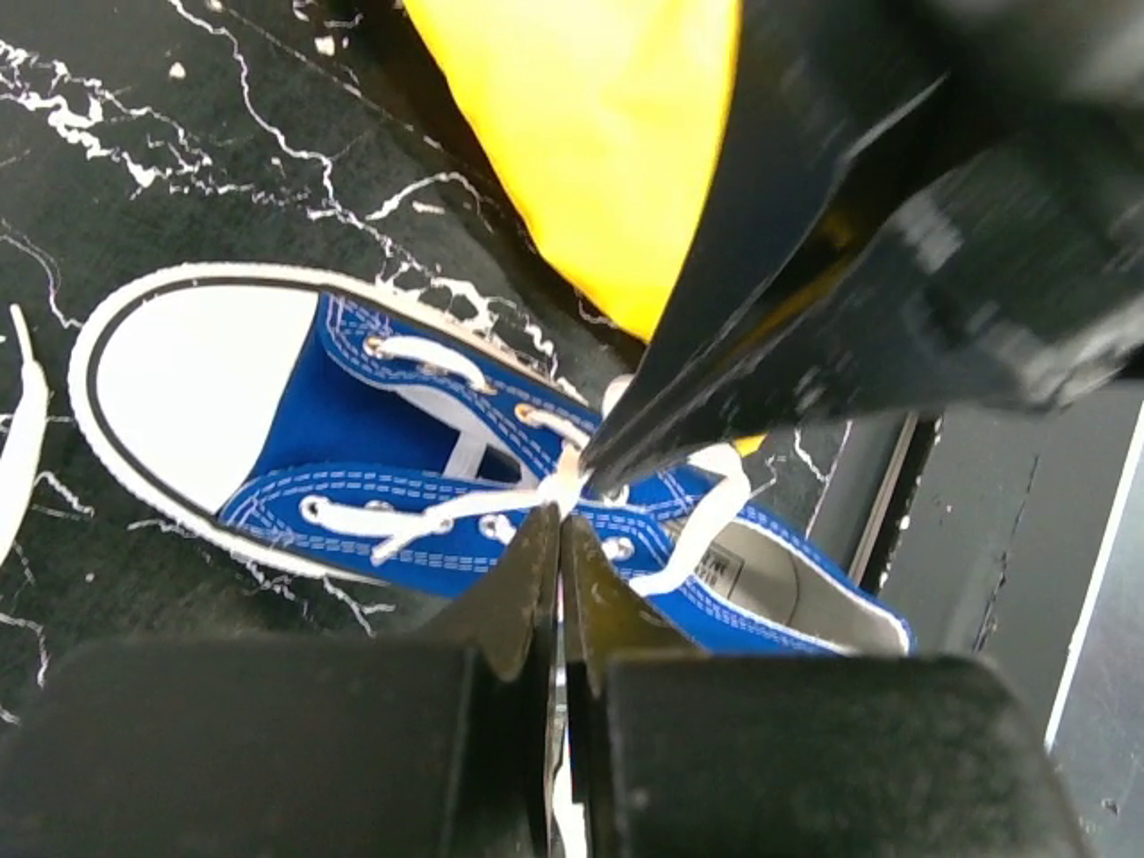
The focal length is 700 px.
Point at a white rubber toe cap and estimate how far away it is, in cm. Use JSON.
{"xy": [192, 370], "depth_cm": 18.6}
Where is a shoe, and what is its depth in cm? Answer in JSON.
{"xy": [311, 419], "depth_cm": 19.2}
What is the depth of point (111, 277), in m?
0.216
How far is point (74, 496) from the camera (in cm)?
20.9
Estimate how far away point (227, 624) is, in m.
0.222
